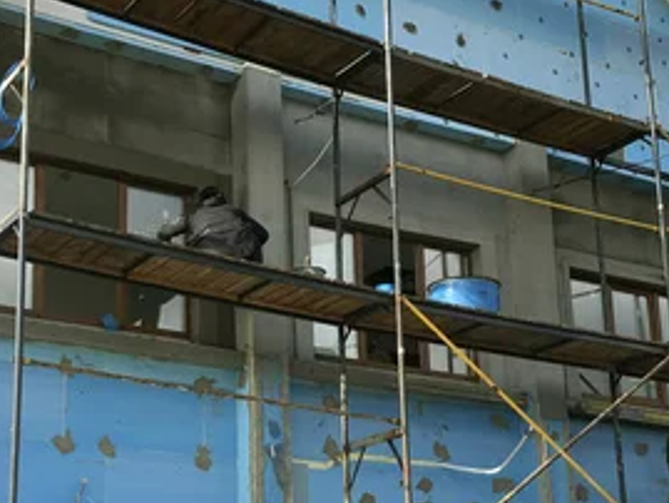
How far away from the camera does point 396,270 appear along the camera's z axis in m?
12.1

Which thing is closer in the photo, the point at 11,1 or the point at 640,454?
the point at 11,1

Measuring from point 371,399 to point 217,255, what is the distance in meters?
2.89

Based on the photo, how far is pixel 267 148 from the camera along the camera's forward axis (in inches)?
538

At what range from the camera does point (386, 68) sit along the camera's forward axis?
12960 millimetres

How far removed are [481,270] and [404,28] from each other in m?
2.53

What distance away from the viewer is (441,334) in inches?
488

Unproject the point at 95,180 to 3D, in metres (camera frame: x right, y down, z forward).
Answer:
(-2.06, -0.61, 13.11)

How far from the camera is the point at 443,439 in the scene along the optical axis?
1399 cm

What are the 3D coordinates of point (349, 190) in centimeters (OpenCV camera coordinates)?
(14, -58, 1439)

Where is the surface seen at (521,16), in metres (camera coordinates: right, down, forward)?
(2.01, -2.54, 16.38)

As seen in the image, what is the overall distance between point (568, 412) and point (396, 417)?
2.10 metres

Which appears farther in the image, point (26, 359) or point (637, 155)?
point (637, 155)

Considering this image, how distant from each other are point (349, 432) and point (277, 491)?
39.4 inches

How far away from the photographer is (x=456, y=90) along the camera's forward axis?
13.9 metres

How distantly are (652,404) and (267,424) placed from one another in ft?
16.8

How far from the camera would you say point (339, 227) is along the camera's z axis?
13164mm

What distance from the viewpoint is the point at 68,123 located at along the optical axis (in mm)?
12851

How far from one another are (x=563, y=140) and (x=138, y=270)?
5409 millimetres

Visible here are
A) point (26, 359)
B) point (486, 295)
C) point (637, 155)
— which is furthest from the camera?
point (637, 155)

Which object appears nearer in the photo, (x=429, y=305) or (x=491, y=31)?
(x=429, y=305)

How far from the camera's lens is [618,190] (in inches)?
651

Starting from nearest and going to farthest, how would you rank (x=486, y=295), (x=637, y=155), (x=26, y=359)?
(x=26, y=359) → (x=486, y=295) → (x=637, y=155)
